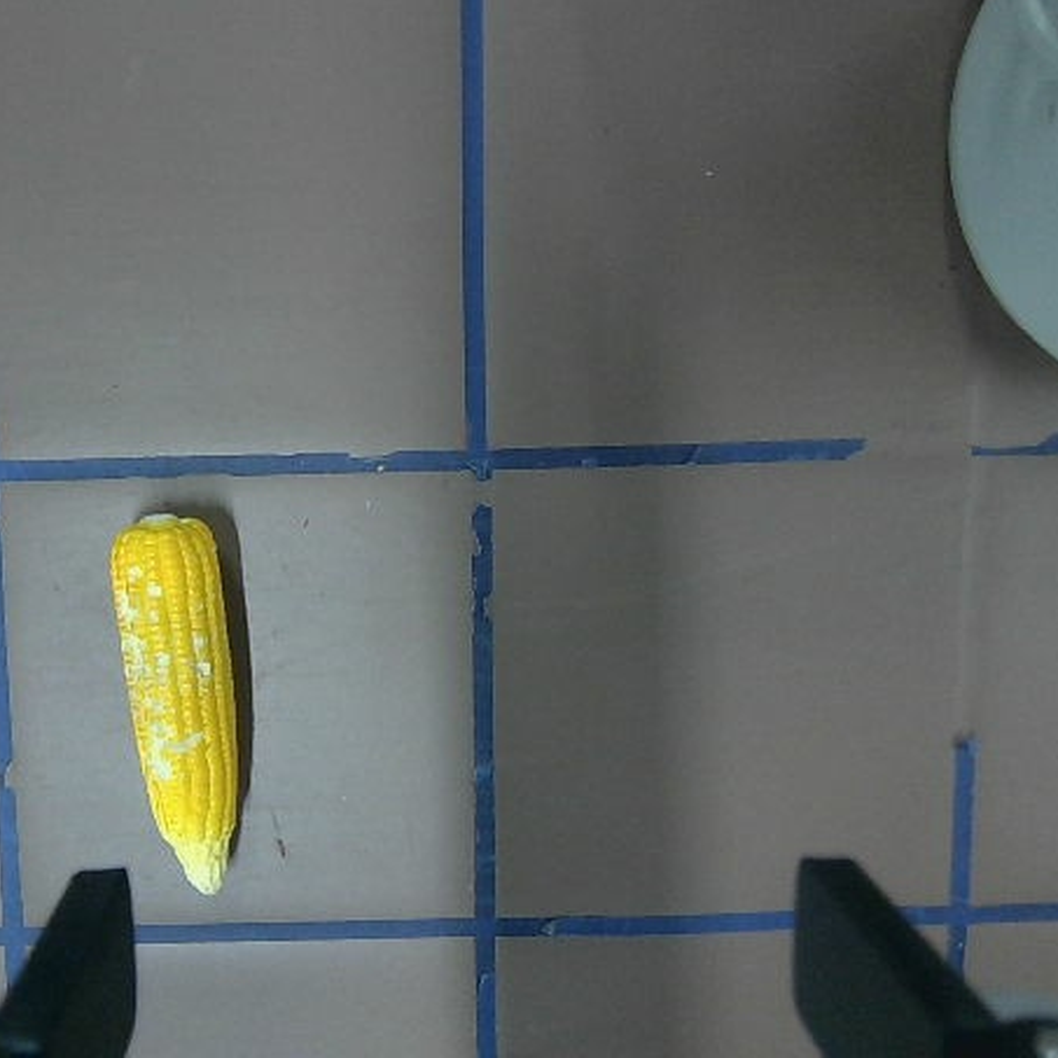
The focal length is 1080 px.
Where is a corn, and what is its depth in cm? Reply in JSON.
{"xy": [164, 557], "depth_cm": 48.7}
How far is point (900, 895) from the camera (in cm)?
54.9
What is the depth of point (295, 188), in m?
0.51
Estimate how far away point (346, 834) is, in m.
0.55
